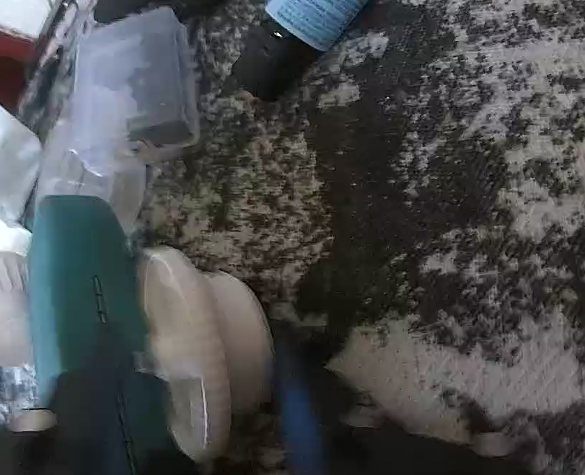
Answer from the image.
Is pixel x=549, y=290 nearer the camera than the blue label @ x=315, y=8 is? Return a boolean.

True

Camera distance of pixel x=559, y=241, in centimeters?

It's roughly 7.8 cm from the lens.

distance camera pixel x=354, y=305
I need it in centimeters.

About 10.8 cm from the camera.

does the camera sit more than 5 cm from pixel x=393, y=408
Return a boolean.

True

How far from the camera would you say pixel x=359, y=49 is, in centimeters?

12.0 cm from the camera.

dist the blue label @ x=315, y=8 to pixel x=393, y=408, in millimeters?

It comes to 106 mm.

